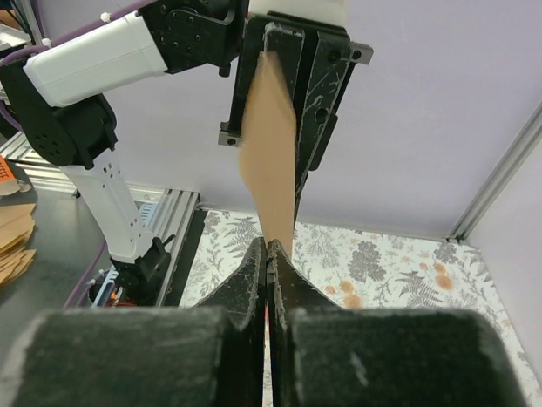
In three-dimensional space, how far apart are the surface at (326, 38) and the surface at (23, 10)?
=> 68.6 cm
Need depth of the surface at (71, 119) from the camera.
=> 40.3 cm
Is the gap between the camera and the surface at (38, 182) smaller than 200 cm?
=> yep
